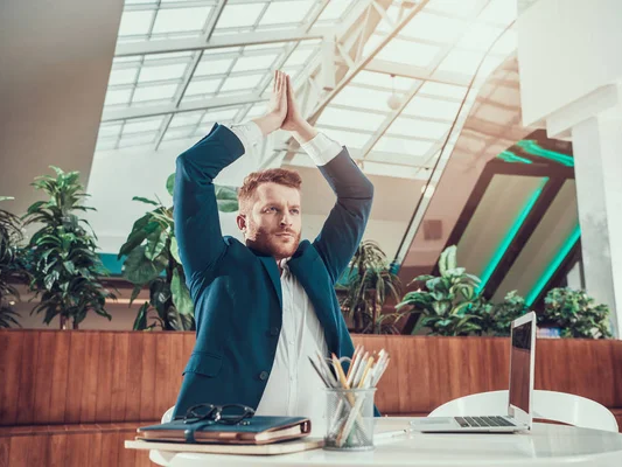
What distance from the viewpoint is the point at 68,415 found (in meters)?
3.12

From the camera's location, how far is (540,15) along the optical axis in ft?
20.5

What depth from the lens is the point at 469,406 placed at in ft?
6.69

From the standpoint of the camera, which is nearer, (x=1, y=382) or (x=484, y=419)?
(x=484, y=419)

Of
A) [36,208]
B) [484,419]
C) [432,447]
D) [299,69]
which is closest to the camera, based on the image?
[432,447]

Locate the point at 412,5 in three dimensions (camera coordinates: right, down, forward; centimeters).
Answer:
(141, -316, 880)

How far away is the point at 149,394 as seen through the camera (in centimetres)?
327

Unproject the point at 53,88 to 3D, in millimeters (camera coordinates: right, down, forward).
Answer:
(-2279, -1284, 5677)

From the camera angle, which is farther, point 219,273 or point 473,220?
point 473,220

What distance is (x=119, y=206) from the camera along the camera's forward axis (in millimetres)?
13416

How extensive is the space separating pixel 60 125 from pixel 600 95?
5.10m

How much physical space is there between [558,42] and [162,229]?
13.6ft

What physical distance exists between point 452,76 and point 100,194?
24.7 feet

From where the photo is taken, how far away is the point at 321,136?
5.44ft

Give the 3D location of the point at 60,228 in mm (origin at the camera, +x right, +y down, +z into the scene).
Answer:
(-1563, -33, 4003)

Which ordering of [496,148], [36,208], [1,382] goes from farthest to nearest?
[496,148] > [36,208] > [1,382]

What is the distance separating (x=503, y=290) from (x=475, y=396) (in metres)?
6.74

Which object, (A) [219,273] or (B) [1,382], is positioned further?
(B) [1,382]

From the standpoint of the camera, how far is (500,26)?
32.9 ft

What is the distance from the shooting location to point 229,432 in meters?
0.91

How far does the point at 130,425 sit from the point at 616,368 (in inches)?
125

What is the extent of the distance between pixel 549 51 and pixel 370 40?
516 centimetres

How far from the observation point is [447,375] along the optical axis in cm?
387
